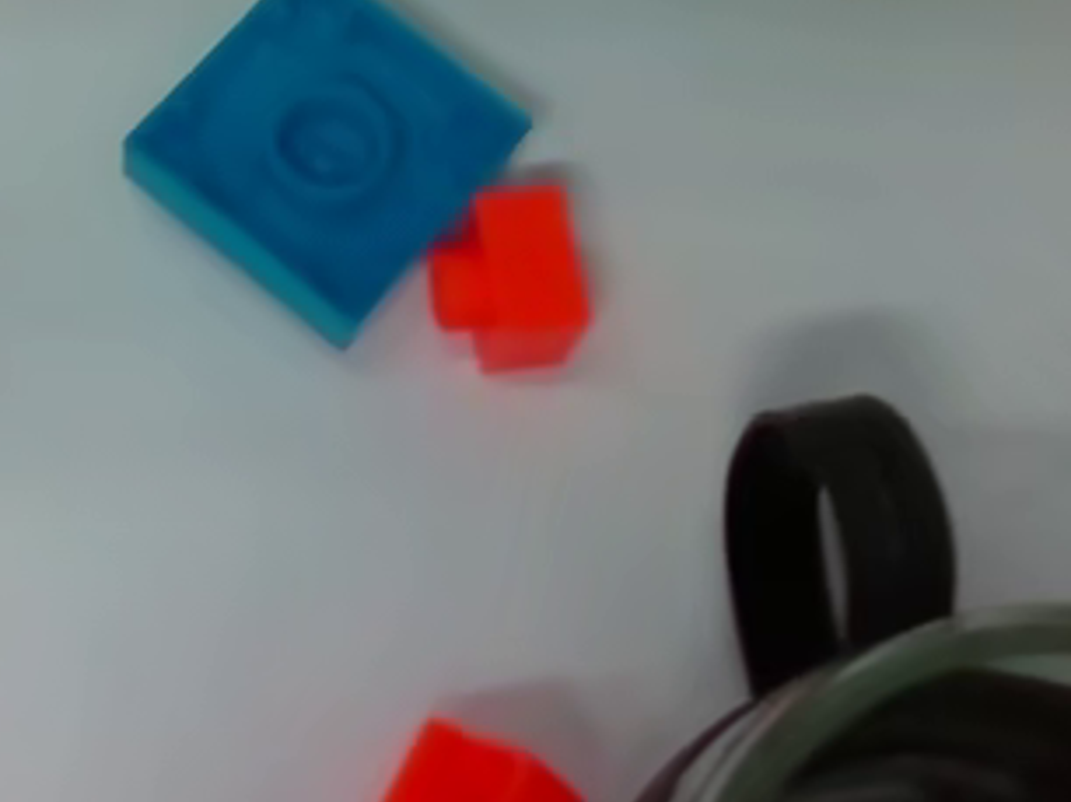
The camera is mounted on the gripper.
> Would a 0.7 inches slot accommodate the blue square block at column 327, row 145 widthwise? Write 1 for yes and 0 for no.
0
